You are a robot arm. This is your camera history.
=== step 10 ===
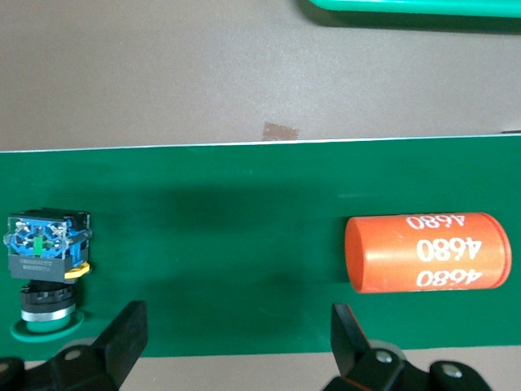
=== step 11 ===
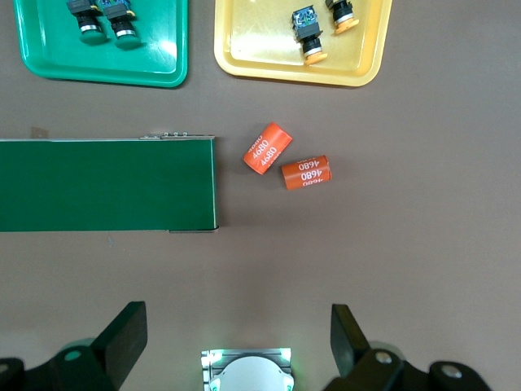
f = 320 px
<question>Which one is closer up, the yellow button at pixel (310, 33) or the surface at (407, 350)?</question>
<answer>the yellow button at pixel (310, 33)</answer>
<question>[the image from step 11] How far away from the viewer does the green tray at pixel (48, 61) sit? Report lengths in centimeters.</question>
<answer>50.4 cm</answer>
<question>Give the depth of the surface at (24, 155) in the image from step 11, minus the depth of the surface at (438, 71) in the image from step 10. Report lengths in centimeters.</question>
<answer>22.3 cm</answer>
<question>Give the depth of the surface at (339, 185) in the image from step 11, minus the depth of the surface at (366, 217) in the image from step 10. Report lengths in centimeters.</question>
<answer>38.7 cm</answer>
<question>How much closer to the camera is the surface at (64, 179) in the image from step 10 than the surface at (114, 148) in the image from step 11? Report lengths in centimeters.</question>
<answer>28.1 cm</answer>
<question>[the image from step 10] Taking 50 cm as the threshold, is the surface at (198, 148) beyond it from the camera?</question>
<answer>no</answer>
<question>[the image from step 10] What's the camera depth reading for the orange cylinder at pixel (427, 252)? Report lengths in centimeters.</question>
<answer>17.9 cm</answer>
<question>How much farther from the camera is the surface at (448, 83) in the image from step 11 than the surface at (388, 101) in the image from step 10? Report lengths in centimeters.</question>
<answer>27.7 cm</answer>
